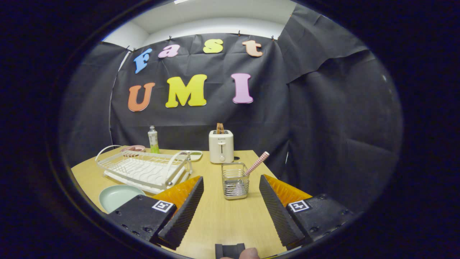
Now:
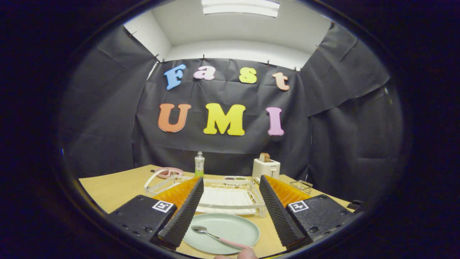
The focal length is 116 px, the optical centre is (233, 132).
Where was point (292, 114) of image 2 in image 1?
[266, 81]
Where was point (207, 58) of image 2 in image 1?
[173, 38]
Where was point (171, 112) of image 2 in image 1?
[138, 92]
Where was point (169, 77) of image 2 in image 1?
[137, 62]
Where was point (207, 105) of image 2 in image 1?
[169, 80]
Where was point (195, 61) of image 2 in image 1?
[162, 43]
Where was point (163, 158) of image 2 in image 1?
[133, 136]
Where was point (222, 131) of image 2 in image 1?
[183, 103]
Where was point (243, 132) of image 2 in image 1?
[205, 101]
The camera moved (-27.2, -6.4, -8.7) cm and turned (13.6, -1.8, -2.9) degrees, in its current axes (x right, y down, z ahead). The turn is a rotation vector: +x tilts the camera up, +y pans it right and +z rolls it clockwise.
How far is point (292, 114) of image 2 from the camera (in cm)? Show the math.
In image 1: (266, 81)
Lens distortion: too large to triangulate
Depth by eye: about 105.4 cm
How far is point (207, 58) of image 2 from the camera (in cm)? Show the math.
In image 1: (173, 38)
Lens distortion: too large to triangulate
Depth by eye: about 103.2 cm
